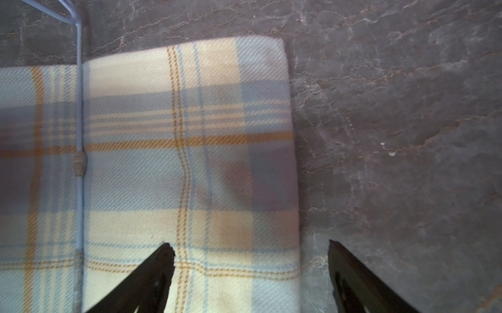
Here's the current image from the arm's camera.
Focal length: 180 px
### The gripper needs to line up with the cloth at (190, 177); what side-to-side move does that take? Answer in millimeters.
left: 51

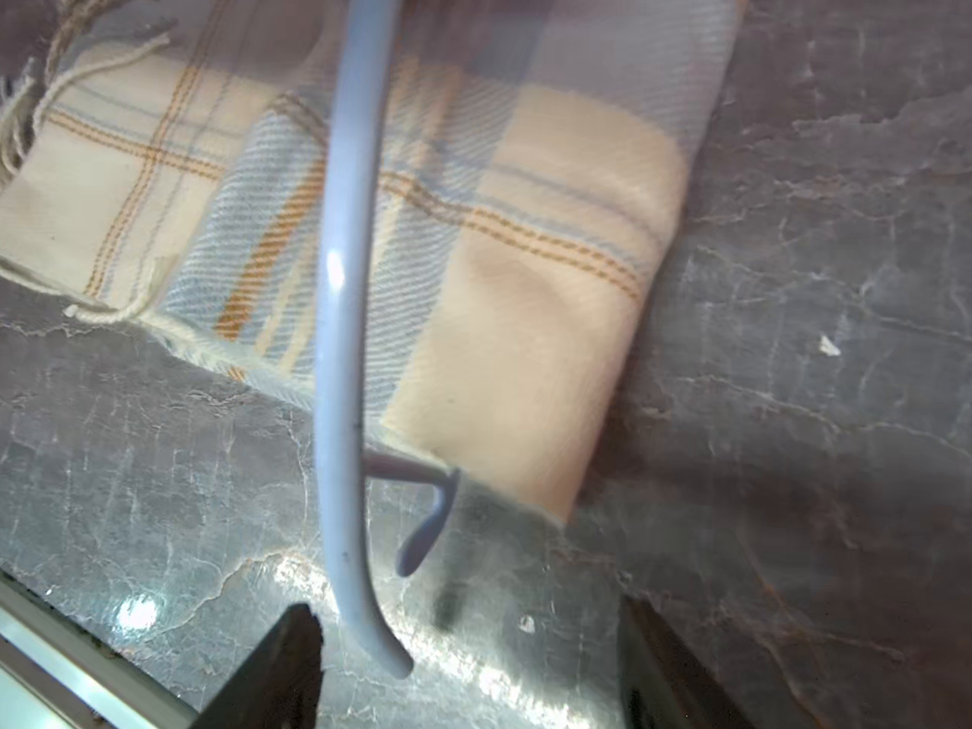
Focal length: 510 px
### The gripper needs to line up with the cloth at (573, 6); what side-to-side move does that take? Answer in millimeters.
right: 35

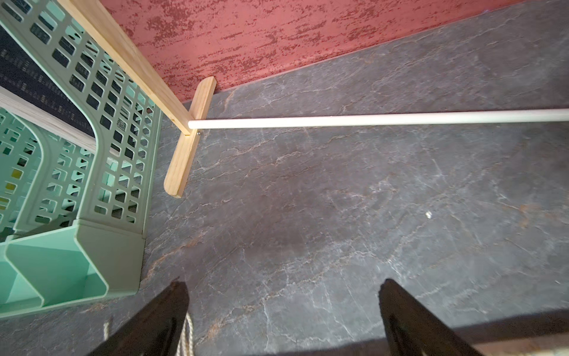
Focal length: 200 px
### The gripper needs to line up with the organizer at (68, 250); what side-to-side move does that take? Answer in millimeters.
left: 277

